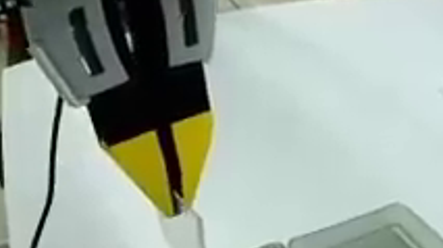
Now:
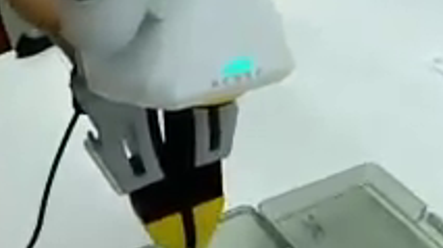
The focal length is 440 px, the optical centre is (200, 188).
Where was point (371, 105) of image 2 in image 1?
[398, 139]
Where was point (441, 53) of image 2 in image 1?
out of view
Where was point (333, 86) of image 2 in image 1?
[361, 117]
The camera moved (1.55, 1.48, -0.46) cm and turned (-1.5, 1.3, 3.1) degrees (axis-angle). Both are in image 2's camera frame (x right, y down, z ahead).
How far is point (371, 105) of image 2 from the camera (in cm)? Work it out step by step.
Match in image 1: (398, 139)
Lens distortion: too large to triangulate
Depth ≈ 46.9 cm
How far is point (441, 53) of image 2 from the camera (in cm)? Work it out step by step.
Match in image 1: out of view, so can't triangulate
Depth ≈ 56.6 cm
